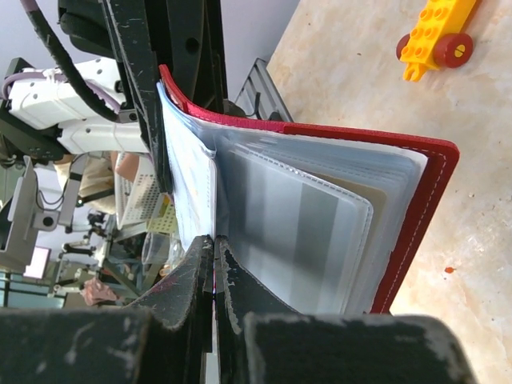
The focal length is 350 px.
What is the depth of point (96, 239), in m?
3.091
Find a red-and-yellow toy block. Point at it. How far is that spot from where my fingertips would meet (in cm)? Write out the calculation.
Where the fingertips would meet: pixel (213, 242), depth ≈ 14.9 cm
Red-and-yellow toy block: pixel (435, 47), depth ≈ 28.7 cm
Forward = object depth - fingertip depth = 28.7 - 14.9 = 13.8 cm
Right of the fingertips ≈ 18.3 cm
Down from the fingertips ≈ -14.4 cm
Straight-line distance = √(forward² + right² + down²) = √(13.8² + 18.3² + (-14.4)²) = 27.1 cm
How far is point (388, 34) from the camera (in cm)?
38.4
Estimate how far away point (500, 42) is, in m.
0.264
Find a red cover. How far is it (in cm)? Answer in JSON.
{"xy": [440, 150], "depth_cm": 10.9}
